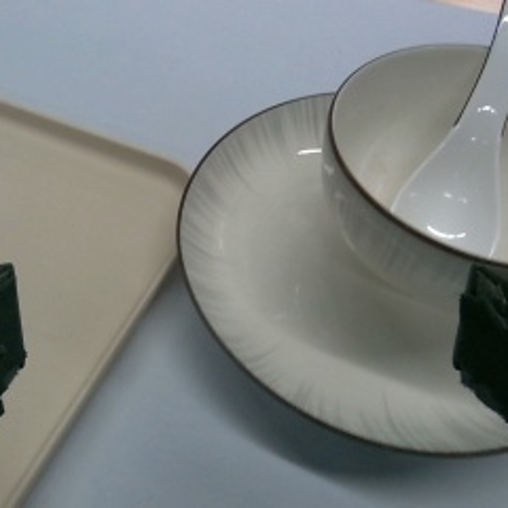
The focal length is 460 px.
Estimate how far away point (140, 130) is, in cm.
28.3
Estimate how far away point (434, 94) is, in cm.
19.8
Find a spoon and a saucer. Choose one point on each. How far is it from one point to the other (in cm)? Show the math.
Spoon: pixel (447, 202), depth: about 19.3 cm
Saucer: pixel (339, 343), depth: about 19.4 cm
Gap across the image: about 7.5 cm
Depth gap = 19.4 - 19.3 = 0.1 cm
Distance = sqrt(gap across the image^2 + depth gap^2) = sqrt(7.5^2 + 0.1^2) = 7.5 cm
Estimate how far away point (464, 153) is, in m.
0.19
